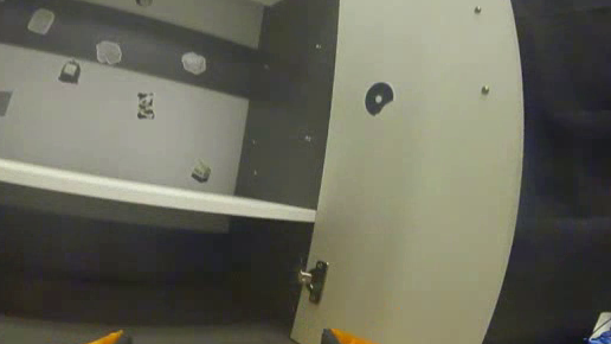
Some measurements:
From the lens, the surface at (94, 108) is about 54.5 cm away.
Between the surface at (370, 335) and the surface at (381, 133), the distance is 25.0 cm.
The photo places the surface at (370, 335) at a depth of 37.3 cm.
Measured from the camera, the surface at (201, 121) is 66.5 cm away.
